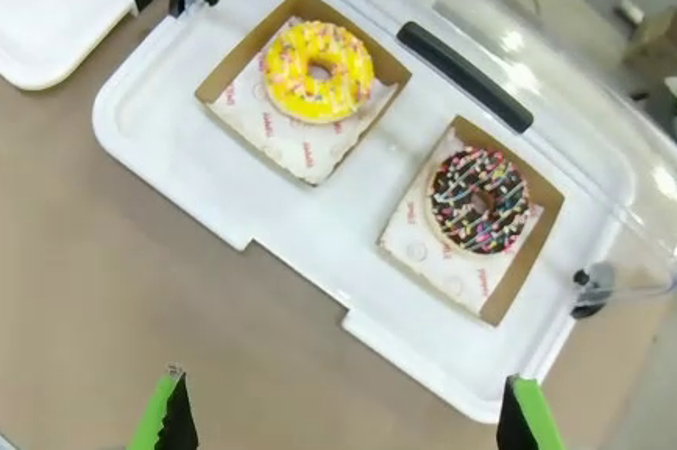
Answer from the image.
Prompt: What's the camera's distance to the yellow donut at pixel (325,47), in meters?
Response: approximately 0.468 m

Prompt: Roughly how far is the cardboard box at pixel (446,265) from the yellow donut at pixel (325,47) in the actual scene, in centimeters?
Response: approximately 21.8 cm

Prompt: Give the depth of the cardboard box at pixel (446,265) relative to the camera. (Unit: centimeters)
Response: approximately 49.0 cm

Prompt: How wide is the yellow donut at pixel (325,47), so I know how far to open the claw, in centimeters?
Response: approximately 9.2 cm

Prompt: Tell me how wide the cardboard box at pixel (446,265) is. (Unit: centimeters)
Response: approximately 13.2 cm

